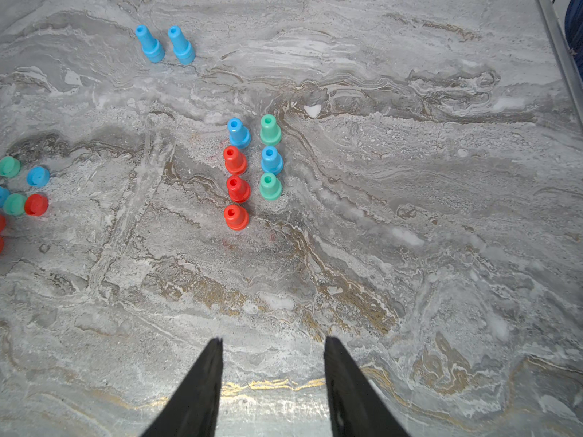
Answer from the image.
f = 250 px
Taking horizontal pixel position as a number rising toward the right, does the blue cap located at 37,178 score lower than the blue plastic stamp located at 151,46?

yes

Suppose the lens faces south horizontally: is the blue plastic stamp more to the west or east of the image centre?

east

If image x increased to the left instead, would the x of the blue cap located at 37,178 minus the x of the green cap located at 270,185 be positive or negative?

positive

